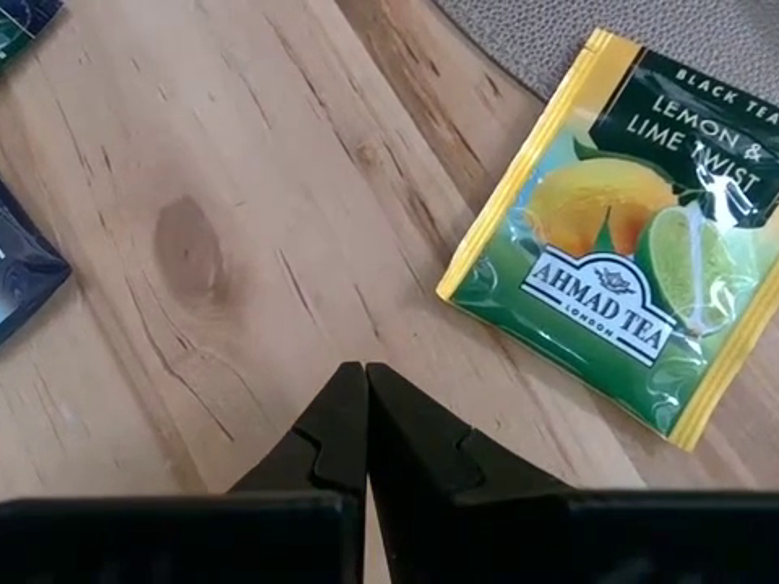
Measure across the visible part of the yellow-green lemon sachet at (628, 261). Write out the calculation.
Actual size ≈ 7.4 cm
Opposite edges: (563, 367), (736, 88)
Size in the image = sqrt((736 - 563)^2 + (367 - 88)^2) = 328 px
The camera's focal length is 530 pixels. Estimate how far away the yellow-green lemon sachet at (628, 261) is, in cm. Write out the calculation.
Depth = focal length * actual size / size in the image = 530 * 7.4 / 328 = 12.0 cm
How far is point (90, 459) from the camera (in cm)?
12.7
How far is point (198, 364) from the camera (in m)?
0.127
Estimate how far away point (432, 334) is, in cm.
12.2
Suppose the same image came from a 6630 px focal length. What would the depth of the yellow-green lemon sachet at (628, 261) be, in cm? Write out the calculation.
Depth = focal length * actual size / size in the image = 6630 * 7.4 / 328 = 149.6 cm
